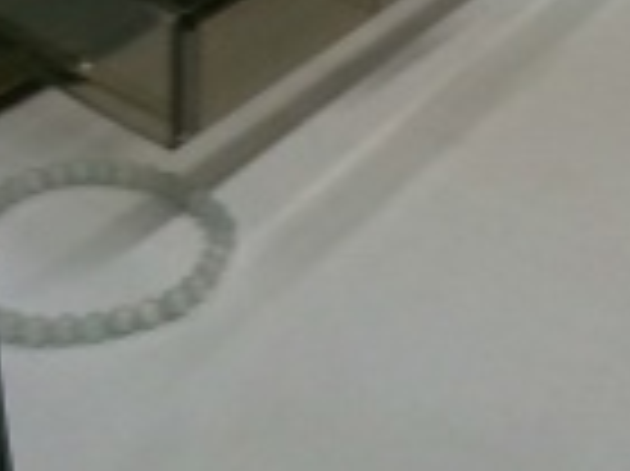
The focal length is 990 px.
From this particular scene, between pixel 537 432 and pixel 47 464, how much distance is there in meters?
0.093

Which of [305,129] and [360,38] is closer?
[305,129]

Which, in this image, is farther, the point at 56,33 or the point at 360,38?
the point at 360,38

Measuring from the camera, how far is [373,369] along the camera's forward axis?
0.203 meters

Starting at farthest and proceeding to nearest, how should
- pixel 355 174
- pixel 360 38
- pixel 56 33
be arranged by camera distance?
pixel 360 38 > pixel 355 174 > pixel 56 33

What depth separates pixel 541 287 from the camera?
0.730ft

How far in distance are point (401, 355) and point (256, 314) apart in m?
0.033

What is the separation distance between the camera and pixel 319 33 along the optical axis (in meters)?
0.244

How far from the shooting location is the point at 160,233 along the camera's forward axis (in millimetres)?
237

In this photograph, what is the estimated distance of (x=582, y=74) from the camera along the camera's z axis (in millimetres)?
300

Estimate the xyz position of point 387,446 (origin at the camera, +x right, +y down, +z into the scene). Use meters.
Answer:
(0.014, 0.040, 0.187)

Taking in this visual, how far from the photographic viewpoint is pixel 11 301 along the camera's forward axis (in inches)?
8.59

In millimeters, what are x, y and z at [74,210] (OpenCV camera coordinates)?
(-57, -6, 244)

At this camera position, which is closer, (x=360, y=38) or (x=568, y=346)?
(x=568, y=346)

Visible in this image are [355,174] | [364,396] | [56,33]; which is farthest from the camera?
[355,174]

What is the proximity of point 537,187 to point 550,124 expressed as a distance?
32mm

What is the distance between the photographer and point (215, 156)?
262 millimetres

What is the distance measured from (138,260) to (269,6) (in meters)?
0.064

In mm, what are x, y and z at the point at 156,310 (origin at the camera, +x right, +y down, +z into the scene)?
(-34, 16, 216)

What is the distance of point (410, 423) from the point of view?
191 millimetres

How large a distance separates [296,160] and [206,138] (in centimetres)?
2.7

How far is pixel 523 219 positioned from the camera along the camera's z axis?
9.55 inches

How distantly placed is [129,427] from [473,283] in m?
0.084
